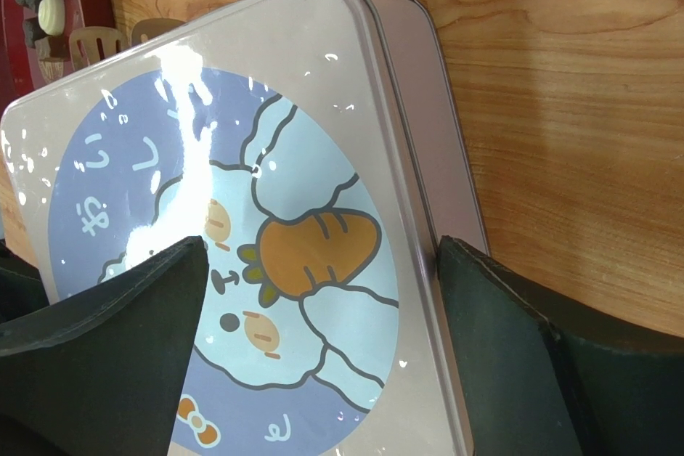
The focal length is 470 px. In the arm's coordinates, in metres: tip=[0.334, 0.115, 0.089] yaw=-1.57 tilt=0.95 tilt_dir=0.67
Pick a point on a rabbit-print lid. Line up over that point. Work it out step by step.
Rabbit-print lid: pixel (225, 152)
Where the gripper would land: (338, 240)
Offset right in the image ≈ -0.042 m
Offset up in the image ≈ 0.028 m
Image right, in the arm's axes = (cos(yaw), sin(yaw)) = (cos(-1.57), sin(-1.57)) = (0.001, -1.000)
Image up, in the arm's axes = (-sin(yaw), cos(yaw)) = (1.000, 0.001)
Move = offset right × image right + offset up × image up = -0.042 × (0.001, -1.000) + 0.028 × (1.000, 0.001) = (0.028, 0.042) m
Goal = tip + move = (0.334, 0.115) + (0.028, 0.042) = (0.362, 0.157) m
Length of the move = √(0.028² + 0.042²) = 0.050 m
Lined up before the move (within 0.02 m)? 0.050 ≥ 0.02, so no
